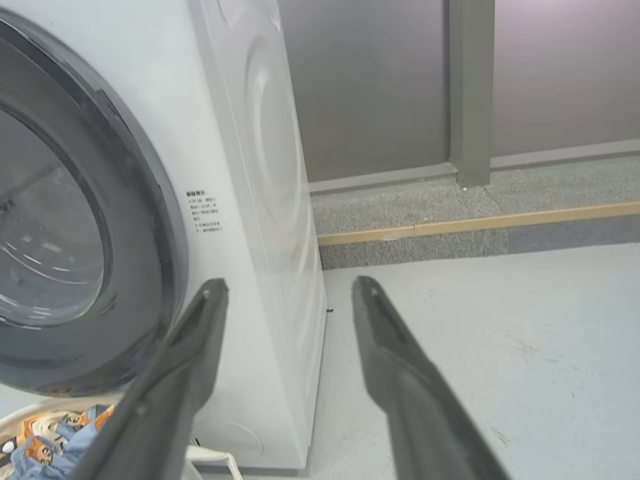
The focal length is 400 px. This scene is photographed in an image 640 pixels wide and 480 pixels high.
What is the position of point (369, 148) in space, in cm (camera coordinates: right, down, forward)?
(16.7, -31.4, 136.5)

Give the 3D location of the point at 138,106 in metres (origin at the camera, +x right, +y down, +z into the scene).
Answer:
(-0.180, -0.132, 0.376)

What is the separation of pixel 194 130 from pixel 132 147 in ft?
0.201

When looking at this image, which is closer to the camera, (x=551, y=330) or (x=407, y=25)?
(x=551, y=330)

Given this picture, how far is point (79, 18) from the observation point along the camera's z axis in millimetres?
345

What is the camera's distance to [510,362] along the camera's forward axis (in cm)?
78.5

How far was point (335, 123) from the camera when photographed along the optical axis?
1.332 m

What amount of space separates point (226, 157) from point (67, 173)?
0.653 feet

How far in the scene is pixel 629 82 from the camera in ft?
3.962

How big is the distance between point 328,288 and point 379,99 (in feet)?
2.120

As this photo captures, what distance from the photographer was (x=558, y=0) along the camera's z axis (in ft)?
3.657

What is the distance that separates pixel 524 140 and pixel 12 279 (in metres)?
1.396

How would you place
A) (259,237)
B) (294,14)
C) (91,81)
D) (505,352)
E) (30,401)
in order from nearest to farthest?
(91,81) → (259,237) → (30,401) → (505,352) → (294,14)

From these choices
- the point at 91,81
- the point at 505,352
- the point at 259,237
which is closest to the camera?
the point at 91,81

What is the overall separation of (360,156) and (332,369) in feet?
2.609

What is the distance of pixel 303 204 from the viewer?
77.8cm

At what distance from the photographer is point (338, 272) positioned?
3.815ft

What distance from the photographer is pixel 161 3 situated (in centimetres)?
33.3

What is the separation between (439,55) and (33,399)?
52.15 inches

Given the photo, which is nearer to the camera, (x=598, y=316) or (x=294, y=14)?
(x=598, y=316)

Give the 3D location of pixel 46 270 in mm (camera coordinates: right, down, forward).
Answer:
(-375, 43, 514)

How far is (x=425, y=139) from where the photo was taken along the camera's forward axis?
1347mm

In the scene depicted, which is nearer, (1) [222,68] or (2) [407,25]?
(1) [222,68]
